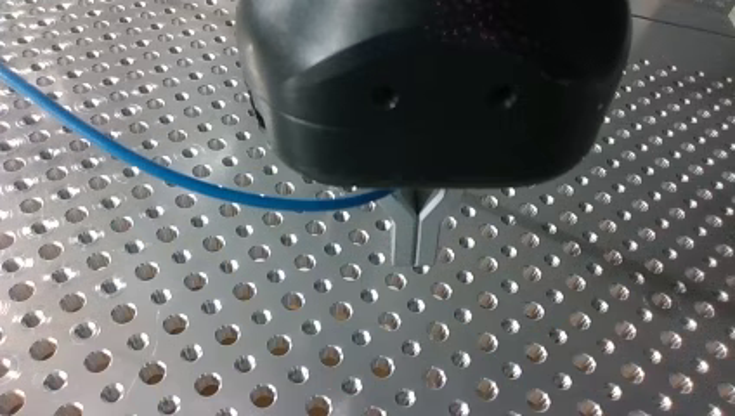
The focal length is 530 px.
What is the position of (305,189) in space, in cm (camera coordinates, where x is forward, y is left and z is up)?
(24.8, 3.2, 1.6)

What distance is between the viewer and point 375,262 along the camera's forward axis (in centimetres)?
23.0

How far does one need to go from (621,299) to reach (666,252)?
0.044m

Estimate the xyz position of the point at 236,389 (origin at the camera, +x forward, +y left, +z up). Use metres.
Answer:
(0.185, 0.048, -0.058)

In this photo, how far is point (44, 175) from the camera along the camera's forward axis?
0.770 feet

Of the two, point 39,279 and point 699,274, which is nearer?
point 39,279

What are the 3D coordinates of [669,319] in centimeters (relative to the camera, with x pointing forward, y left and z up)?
(22.7, -12.7, -4.1)

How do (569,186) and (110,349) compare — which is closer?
(110,349)

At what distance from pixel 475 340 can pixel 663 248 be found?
0.113 meters

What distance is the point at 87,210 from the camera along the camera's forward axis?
22.6cm

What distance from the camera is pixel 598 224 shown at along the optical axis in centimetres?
26.0

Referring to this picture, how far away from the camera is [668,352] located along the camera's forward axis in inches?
8.49

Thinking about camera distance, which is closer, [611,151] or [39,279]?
[39,279]

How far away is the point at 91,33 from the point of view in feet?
1.000

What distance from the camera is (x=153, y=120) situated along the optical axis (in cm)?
26.5

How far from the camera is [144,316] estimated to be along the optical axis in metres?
0.198

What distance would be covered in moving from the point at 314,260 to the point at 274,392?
0.058m

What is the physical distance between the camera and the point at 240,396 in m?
0.183

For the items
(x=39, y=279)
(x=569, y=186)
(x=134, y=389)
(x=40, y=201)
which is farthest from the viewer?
(x=569, y=186)

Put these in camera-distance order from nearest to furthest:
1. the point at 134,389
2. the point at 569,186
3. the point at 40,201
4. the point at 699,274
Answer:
the point at 134,389, the point at 40,201, the point at 699,274, the point at 569,186

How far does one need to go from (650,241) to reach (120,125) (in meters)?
0.264

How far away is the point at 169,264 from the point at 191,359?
4.3 cm

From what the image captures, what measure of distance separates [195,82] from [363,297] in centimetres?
16.0
